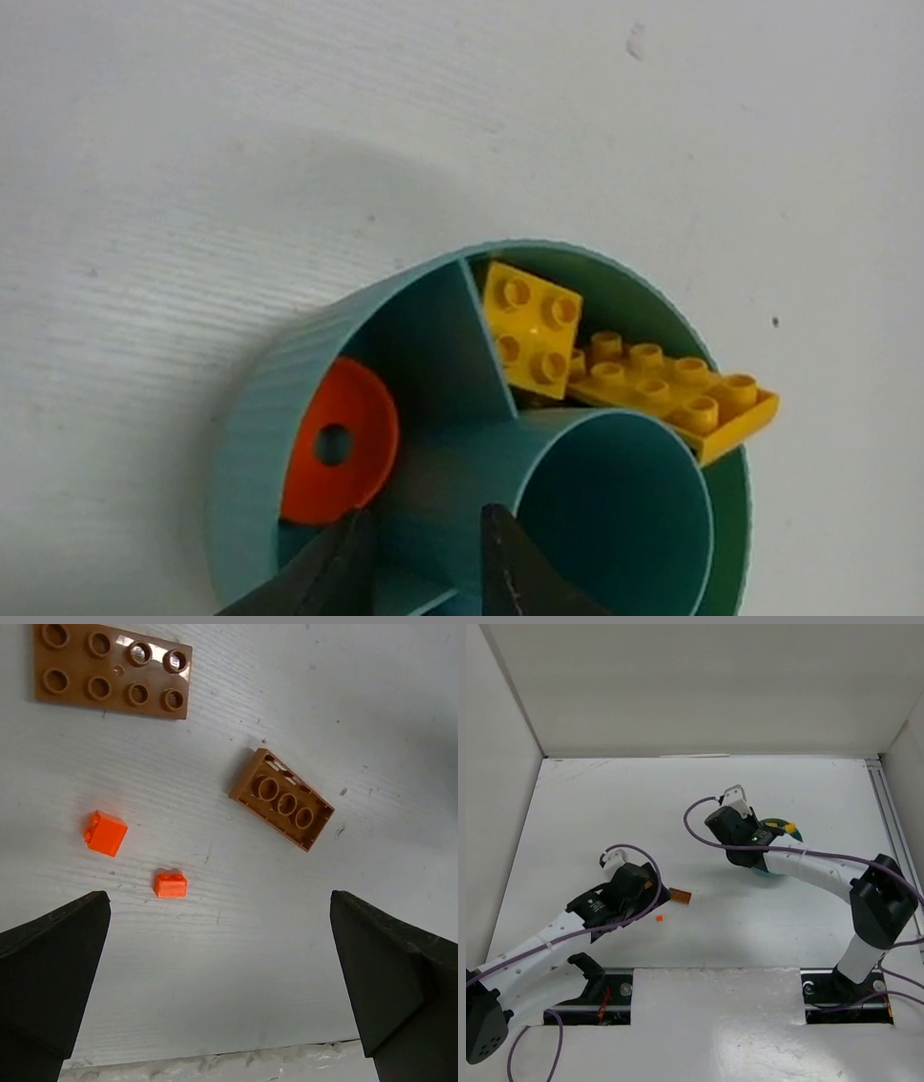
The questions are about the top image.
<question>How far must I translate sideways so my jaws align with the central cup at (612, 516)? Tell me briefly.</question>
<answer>Approximately 5.0 cm right.</answer>
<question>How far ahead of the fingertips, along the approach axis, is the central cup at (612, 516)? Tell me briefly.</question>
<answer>4.0 cm or so.</answer>
